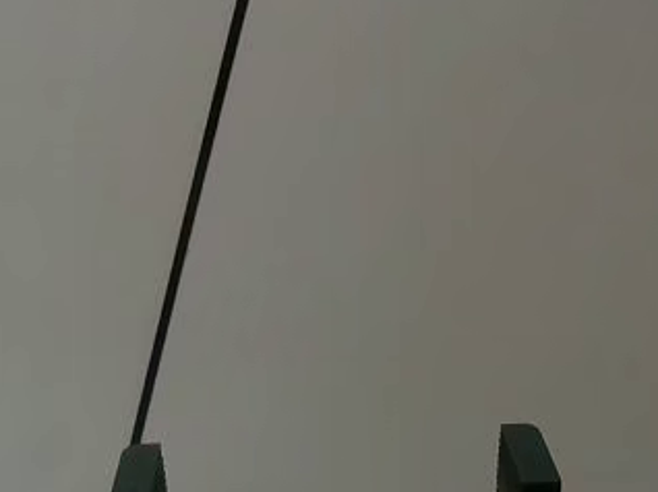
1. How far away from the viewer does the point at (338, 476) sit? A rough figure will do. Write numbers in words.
Thirty-three centimetres.
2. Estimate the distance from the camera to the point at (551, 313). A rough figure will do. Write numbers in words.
Thirty-one centimetres.
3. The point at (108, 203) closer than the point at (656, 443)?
Yes.
